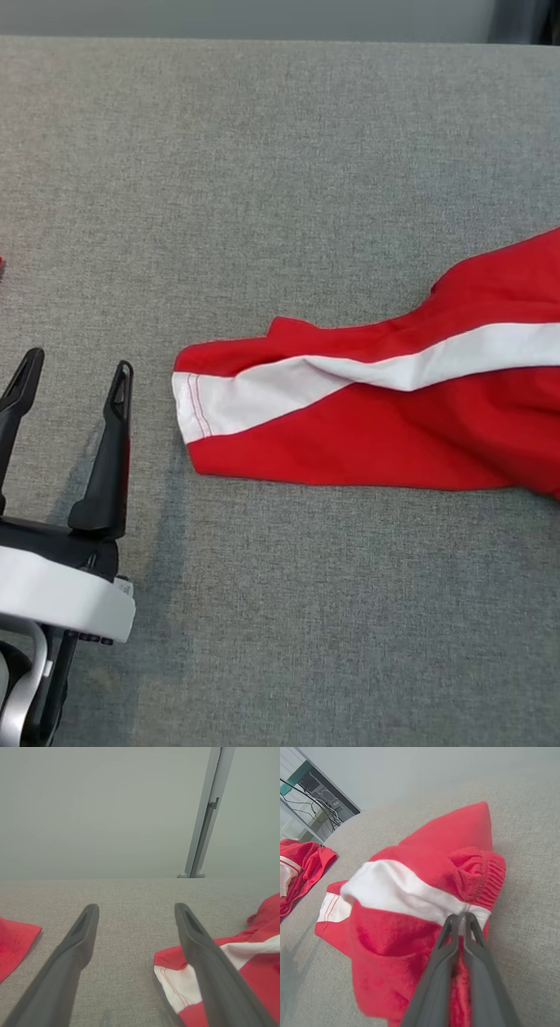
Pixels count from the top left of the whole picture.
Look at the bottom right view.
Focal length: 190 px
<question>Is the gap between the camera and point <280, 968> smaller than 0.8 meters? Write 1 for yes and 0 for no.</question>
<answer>1</answer>
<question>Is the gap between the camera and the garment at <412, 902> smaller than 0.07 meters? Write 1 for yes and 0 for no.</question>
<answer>0</answer>
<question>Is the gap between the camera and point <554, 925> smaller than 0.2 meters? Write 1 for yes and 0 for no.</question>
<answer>1</answer>
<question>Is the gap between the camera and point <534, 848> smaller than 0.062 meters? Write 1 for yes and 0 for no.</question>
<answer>0</answer>
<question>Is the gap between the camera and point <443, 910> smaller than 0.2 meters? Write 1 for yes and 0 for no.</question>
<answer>1</answer>
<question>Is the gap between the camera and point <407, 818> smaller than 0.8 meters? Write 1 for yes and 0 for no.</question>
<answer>1</answer>
